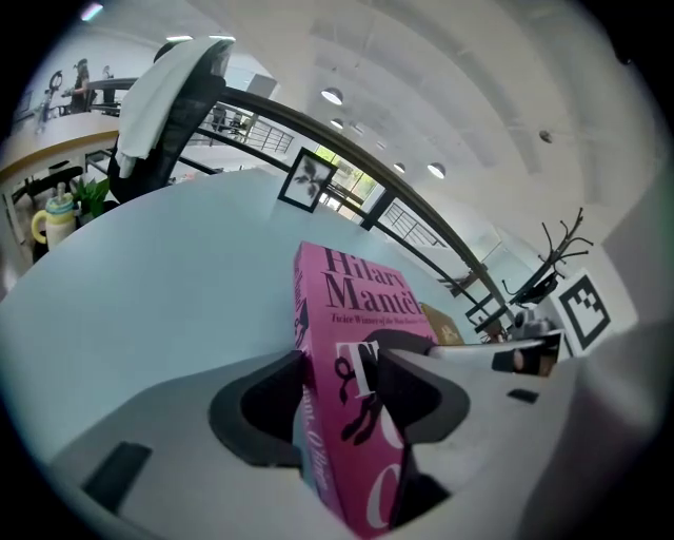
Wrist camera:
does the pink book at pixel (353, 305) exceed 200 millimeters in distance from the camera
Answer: Nope
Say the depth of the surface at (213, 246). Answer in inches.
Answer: ~7.1 inches
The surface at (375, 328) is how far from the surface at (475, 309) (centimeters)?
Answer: ~170.9 centimeters
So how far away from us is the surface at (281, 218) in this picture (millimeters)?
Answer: ~336 millimeters
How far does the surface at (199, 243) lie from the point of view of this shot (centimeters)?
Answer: ~16.9 centimeters
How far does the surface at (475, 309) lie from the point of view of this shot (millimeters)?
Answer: ~1216 millimeters
